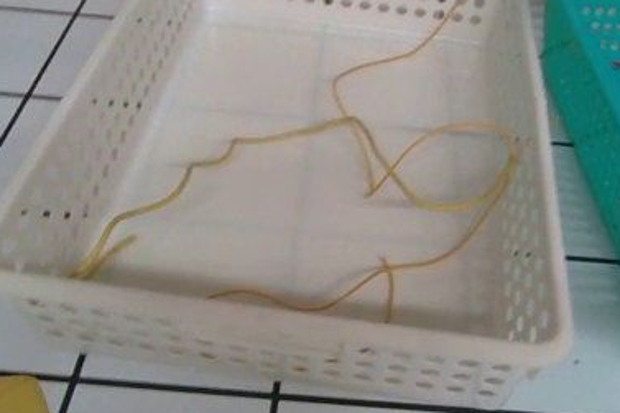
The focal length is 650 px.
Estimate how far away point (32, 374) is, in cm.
31.8
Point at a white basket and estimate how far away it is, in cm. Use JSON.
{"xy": [255, 7], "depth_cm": 52.8}
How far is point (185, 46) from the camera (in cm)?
49.5
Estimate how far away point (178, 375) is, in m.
0.325
